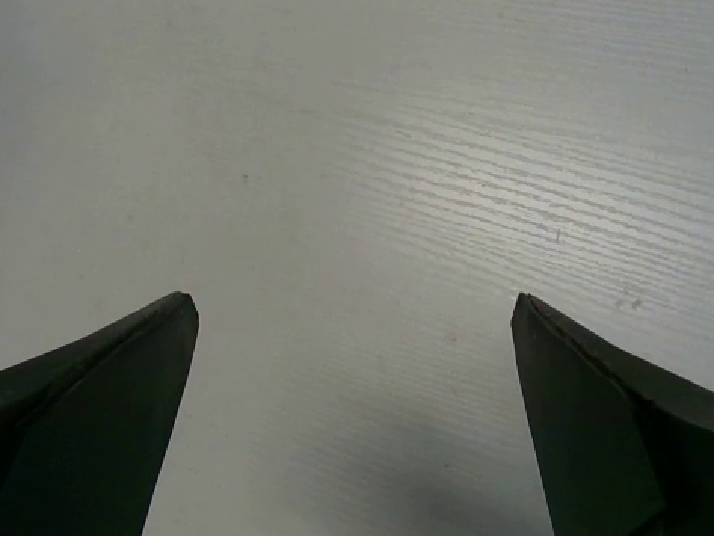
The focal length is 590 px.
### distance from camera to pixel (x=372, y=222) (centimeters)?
Looks like 26.9 cm.

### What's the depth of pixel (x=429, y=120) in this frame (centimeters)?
Looks like 26.4 cm.

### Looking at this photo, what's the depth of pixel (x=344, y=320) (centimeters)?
27.0 cm from the camera.

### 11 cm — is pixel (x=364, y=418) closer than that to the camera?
nope

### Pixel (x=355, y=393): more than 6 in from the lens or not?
yep

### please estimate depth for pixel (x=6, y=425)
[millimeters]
It's roughly 77 mm from the lens.

